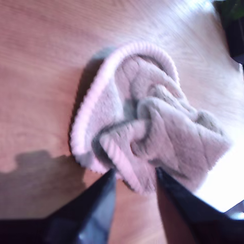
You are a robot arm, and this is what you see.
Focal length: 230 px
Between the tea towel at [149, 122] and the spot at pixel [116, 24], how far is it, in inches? 5.2 in.
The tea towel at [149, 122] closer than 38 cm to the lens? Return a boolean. True
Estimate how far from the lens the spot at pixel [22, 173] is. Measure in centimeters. 14.6 cm.
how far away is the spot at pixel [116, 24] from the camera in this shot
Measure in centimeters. 25.6 cm.
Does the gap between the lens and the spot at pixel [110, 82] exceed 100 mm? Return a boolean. True
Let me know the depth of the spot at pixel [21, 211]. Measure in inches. 5.6 in.
